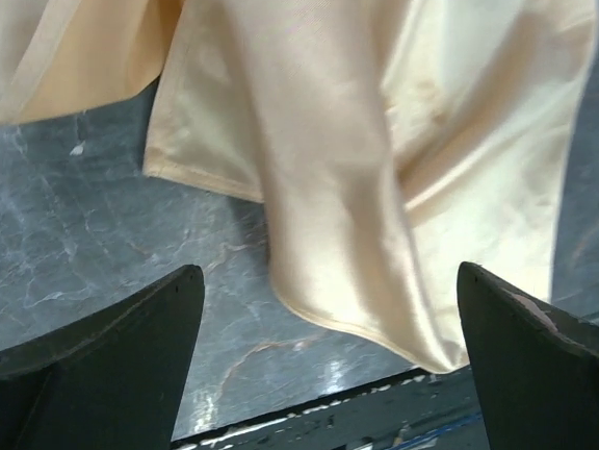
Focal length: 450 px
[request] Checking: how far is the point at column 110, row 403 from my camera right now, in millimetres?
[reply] 88 mm
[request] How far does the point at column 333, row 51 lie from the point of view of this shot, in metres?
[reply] 0.173 m
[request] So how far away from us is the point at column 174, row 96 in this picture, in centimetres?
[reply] 20.2 cm
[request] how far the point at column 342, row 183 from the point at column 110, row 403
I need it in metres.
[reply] 0.128 m
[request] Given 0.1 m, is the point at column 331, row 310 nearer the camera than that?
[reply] nope
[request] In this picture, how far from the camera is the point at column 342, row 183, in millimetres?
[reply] 192 mm
